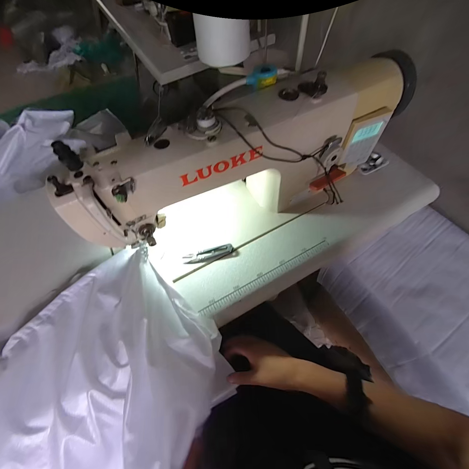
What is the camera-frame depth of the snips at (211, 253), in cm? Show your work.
Opposite edges: (183, 261), (234, 248)
Real size across the view ≈ 10.6 cm
Apparent size = √((234 - 183)² + (261 - 248)²) = 53 px
Focal length ≈ 230 px
Distance = focal length · real size / apparent size = 230 · 10.6 / 53 = 46.0 cm
